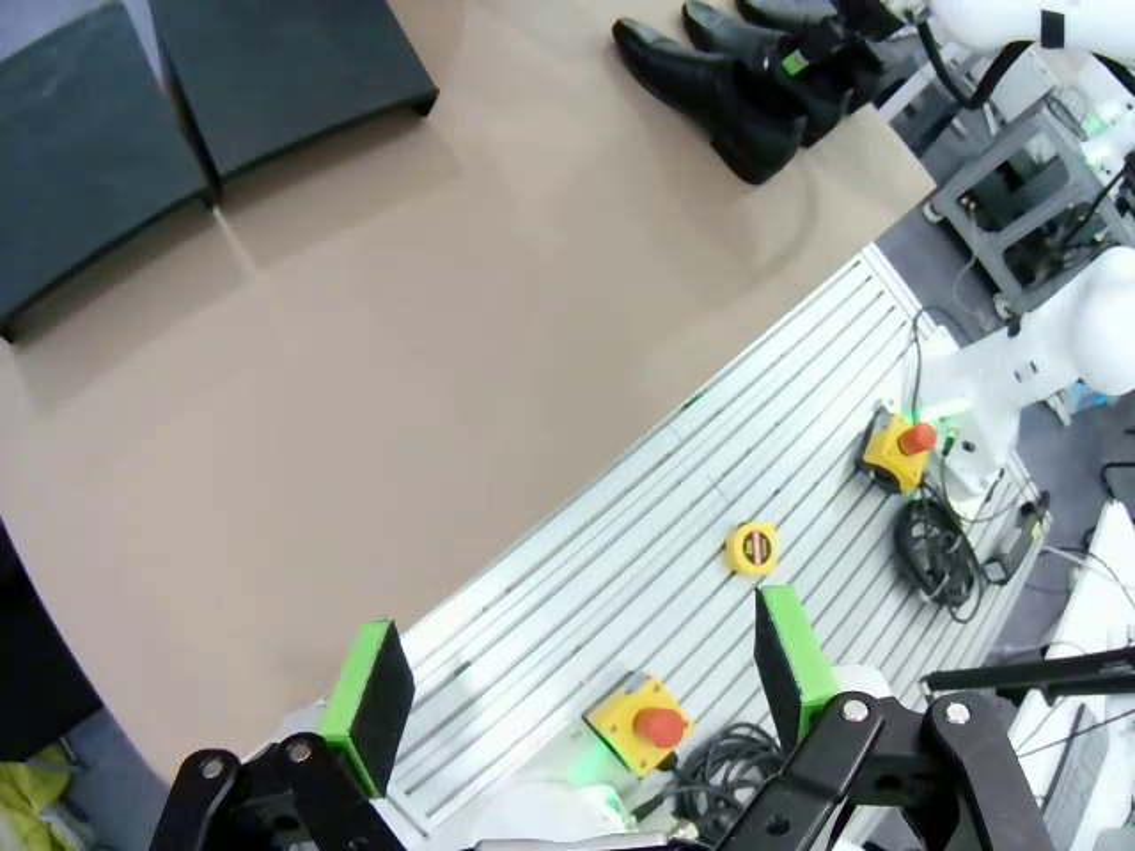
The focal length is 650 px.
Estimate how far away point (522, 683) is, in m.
0.605
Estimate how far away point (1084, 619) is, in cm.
76.2
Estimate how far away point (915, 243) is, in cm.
225.5
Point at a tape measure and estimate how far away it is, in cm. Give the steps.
Position in the image: (752, 546)
Endpoints: (750, 523), (750, 575)
Size in the image = 575 − 523 = 52 px
True size ≈ 5.8 cm
Distance from the camera = focal length × true size ÷ size in the image = 650 × 5.8 ÷ 52 = 72.5 cm
